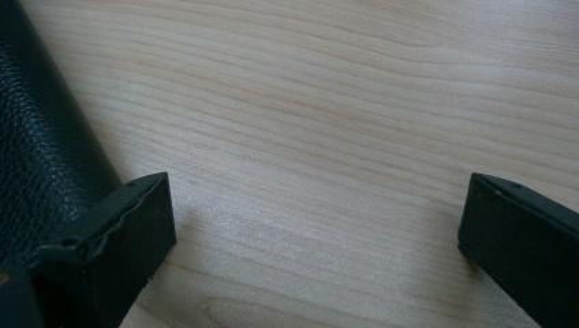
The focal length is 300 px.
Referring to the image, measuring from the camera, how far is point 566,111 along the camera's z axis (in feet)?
0.379

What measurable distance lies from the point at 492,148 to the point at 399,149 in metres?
0.035

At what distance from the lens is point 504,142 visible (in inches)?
4.31

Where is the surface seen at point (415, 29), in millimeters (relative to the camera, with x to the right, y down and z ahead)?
(59, -63, 137)

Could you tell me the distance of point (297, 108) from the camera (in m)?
0.117

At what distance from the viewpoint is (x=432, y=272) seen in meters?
0.089

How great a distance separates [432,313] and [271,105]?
0.088 metres

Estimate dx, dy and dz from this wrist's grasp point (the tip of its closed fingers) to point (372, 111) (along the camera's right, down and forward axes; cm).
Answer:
(2.4, -2.9, 0.4)

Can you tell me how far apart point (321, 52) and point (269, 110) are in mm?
38

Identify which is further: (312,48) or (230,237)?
(312,48)

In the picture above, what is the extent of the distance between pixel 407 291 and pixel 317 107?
0.071 m

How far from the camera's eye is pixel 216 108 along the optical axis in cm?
11.7

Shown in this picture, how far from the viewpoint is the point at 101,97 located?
0.120 meters

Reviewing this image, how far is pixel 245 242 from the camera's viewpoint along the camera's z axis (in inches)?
3.69

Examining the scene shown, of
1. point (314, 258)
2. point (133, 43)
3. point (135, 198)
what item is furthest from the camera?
point (133, 43)

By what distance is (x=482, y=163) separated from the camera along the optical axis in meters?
0.106

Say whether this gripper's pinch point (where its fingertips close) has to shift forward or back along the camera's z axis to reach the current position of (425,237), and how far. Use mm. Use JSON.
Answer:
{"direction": "back", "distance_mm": 18}

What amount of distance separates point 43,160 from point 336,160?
0.088 m

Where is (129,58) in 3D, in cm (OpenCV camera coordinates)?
(-7.0, -4.7, 13.0)

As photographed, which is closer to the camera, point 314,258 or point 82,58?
point 314,258

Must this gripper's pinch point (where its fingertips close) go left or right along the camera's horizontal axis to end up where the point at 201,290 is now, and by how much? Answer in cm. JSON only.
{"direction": "left", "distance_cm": 3.5}

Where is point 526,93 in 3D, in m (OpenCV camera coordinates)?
(0.097, -0.029, 0.119)

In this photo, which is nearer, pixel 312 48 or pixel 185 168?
pixel 185 168

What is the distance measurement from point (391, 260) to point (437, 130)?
0.175 ft

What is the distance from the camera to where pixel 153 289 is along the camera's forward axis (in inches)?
3.45

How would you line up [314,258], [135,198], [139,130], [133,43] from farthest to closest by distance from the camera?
[133,43], [139,130], [314,258], [135,198]

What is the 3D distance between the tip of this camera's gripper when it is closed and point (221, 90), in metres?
0.054
